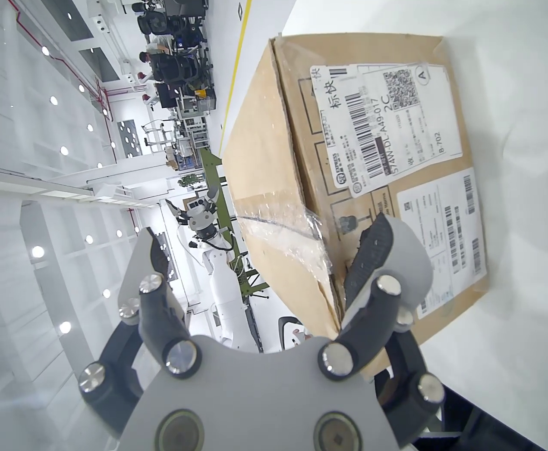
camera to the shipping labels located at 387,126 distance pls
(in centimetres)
13.1 centimetres
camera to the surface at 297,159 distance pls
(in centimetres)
12.3 centimetres
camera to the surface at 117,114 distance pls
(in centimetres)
556.1 centimetres
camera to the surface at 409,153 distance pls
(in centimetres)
13.8 centimetres
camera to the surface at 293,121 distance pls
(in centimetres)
11.3 centimetres
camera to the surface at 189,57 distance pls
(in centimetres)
334.2 centimetres
